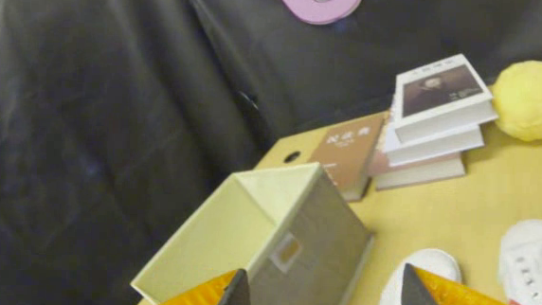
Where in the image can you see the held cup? I can't spot any held cup.
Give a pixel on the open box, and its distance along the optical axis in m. x=273, y=245, 0.292 metres
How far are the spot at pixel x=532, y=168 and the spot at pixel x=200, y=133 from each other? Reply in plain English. Roughly 1.059 metres in a straight line.
